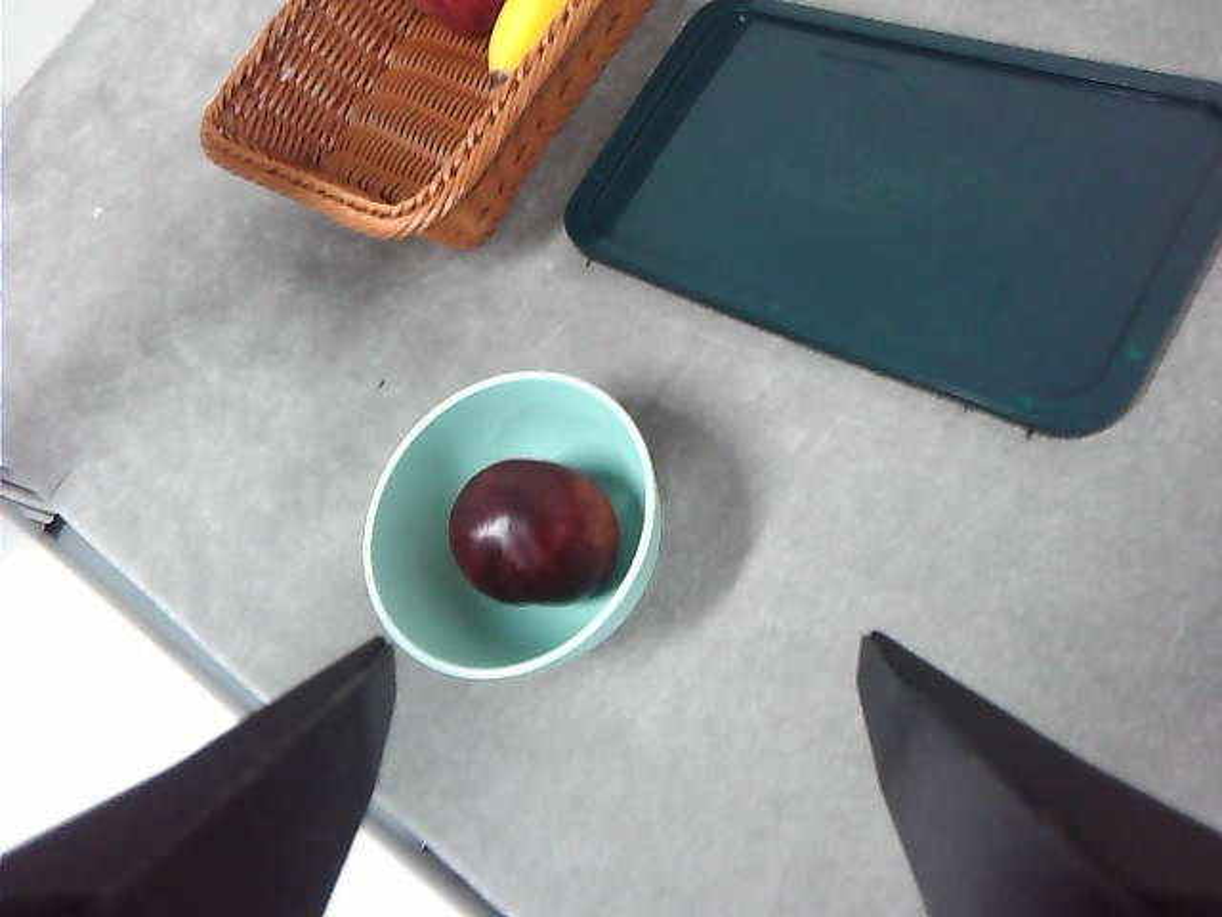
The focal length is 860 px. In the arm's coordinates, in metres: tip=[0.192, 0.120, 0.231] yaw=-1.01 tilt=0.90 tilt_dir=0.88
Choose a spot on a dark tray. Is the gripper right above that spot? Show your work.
Dark tray: at (917, 201)
Where the gripper would land: (847, 801)
Error right in the image ≈ 0.056 m
Error up in the image ≈ 0.235 m
Image right, in the arm's axes = (cos(yaw), sin(yaw)) = (cos(-1.01), sin(-1.01)) = (0.532, -0.847)
Image up, in the arm's axes = (-sin(yaw), cos(yaw)) = (0.847, 0.532)
Move = error right × image right + error up × image up = 0.056 × (0.532, -0.847) + 0.235 × (0.847, 0.532) = (0.229, 0.078) m
Goal = tip + move = (0.192, 0.120) + (0.229, 0.078) = (0.421, 0.198) m
Length of the move = √(0.229² + 0.078²) = 0.242 m
Lined up (within 0.02 m)? 0.242 ≥ 0.02, so no
